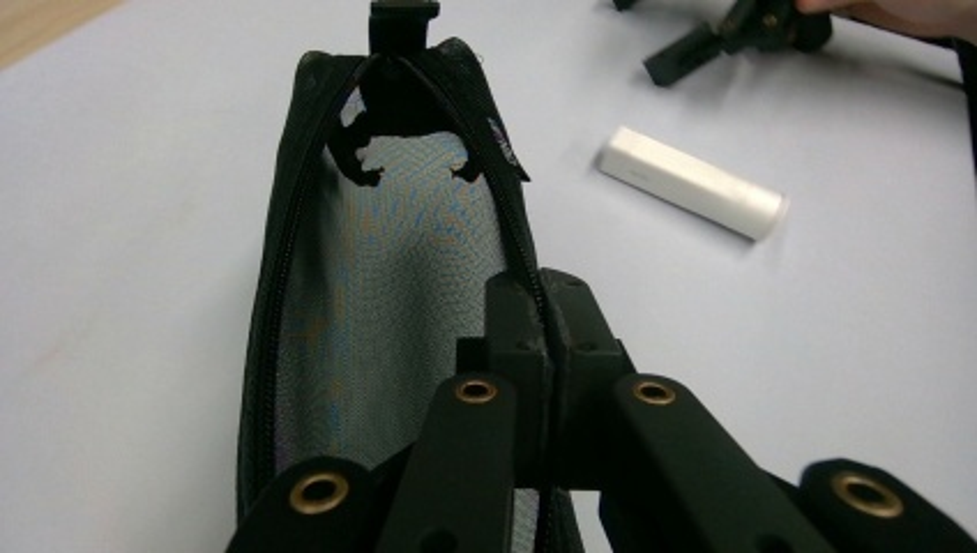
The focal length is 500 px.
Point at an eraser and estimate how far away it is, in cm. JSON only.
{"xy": [660, 169], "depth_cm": 25.1}
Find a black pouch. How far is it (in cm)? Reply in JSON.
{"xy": [397, 224], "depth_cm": 14.5}
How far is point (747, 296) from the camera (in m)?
0.24
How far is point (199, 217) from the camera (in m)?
0.23
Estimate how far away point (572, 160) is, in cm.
27.3
